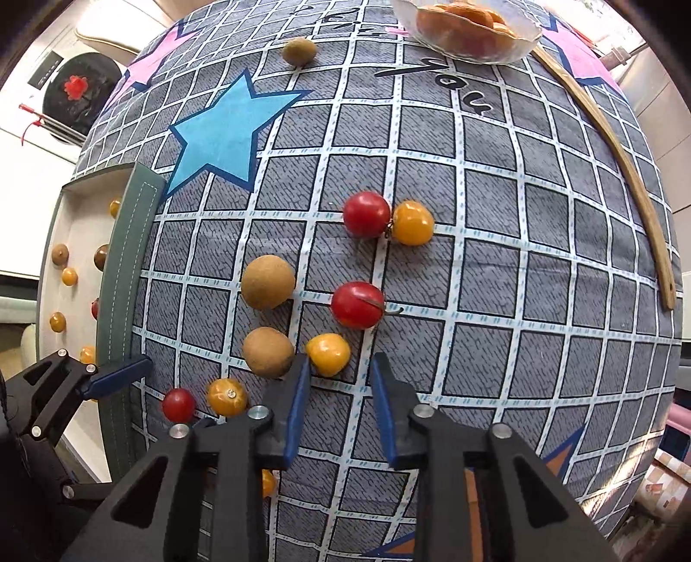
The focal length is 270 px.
In this picture, how far from the camera is the surface at (x=355, y=386) (cm)? It's about 12.5 cm away.
Depth comparison between the surface at (x=149, y=250) and the surface at (x=405, y=279): which is farther? The surface at (x=149, y=250) sits farther back.
Work out how far the surface at (x=436, y=506) is from the camera's viewpoint. (in cm) About 4.1 cm.
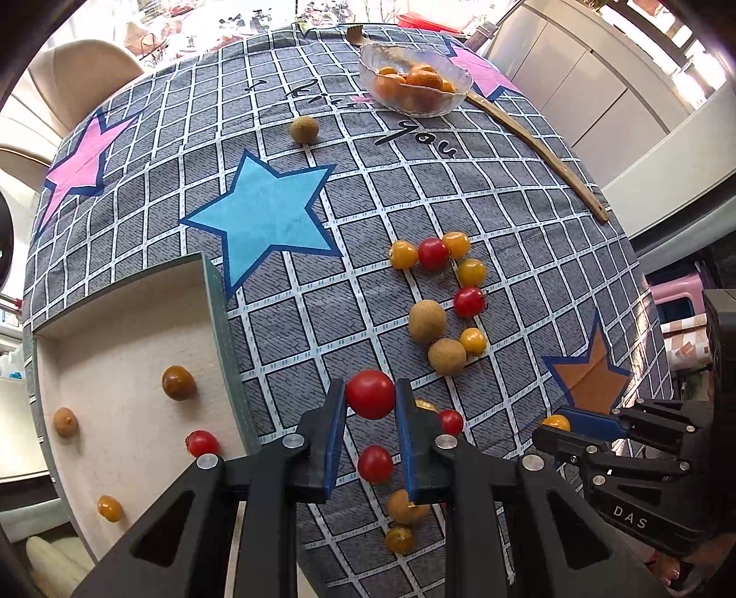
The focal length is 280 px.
In this picture, how far from the camera is the surface at (x=560, y=126) (cm)? It's about 100.4 cm away.
Depth comparison between the surface at (x=363, y=480) and the surface at (x=348, y=271): which is farther? The surface at (x=348, y=271) sits farther back.
Work out how far the surface at (x=397, y=166) is from the camera's viewpoint. (in cm) About 22.1 cm.
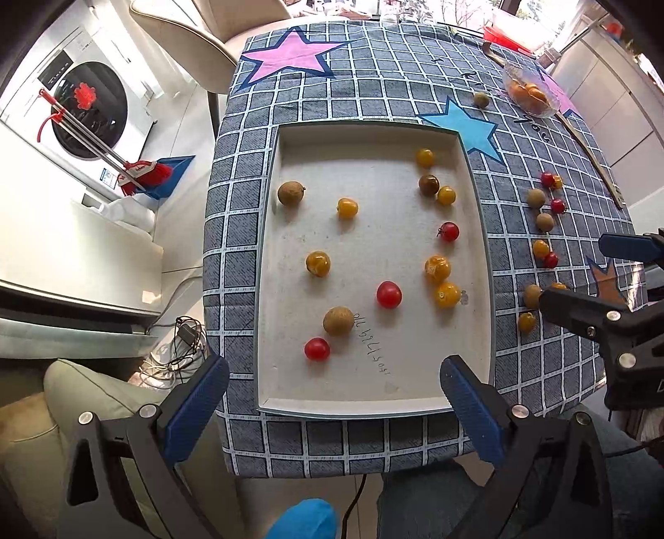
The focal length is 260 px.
In this picture, how far from the camera is the surface at (x=200, y=322) (cm)? It's about 76.6 cm away.
Depth comparison between the surface at (x=381, y=463) and the surface at (x=312, y=73): which is farther? The surface at (x=312, y=73) sits farther back.
Work out how far the surface at (x=226, y=322) is from the camera's viewpoint. (in cm) About 23.3 cm.
